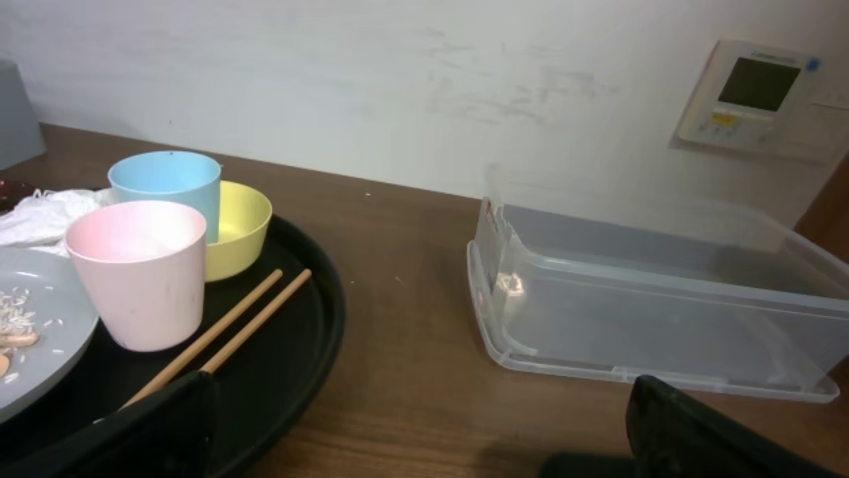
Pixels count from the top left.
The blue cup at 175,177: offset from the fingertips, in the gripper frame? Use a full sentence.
It's 8.2 inches to the left, 1.3 inches down and 10.9 inches forward in the gripper's frame.
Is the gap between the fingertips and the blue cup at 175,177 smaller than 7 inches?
nope
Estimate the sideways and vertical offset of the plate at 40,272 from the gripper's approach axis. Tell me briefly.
Shift 11.3 inches to the left and 3.4 inches down.
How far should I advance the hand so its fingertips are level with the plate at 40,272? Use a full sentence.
The plate at 40,272 lies ahead of the gripper tips, along the gripper axis, by 8.2 inches.
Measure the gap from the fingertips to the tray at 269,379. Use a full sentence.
Measured at the fingertips, my distance to the tray at 269,379 is 8.9 inches.
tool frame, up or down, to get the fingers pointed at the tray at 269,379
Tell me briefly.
The gripper should go down.
